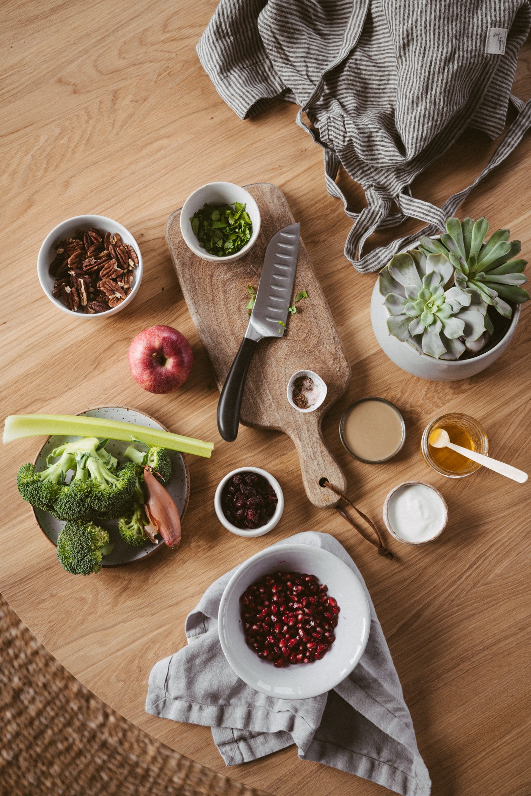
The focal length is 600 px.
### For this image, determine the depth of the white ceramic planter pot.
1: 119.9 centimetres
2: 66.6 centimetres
2

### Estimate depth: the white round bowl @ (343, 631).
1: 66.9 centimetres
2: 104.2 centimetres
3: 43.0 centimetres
1

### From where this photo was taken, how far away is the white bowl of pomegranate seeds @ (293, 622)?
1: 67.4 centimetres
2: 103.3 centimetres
1

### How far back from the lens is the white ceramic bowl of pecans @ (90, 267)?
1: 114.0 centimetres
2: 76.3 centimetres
2

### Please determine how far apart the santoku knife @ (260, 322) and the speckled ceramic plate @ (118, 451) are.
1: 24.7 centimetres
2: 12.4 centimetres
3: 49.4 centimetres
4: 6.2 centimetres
1

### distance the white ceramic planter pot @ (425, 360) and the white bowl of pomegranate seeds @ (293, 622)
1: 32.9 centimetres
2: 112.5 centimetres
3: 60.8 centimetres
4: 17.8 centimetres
1

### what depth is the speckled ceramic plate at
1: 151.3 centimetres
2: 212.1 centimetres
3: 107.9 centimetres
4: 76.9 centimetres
4

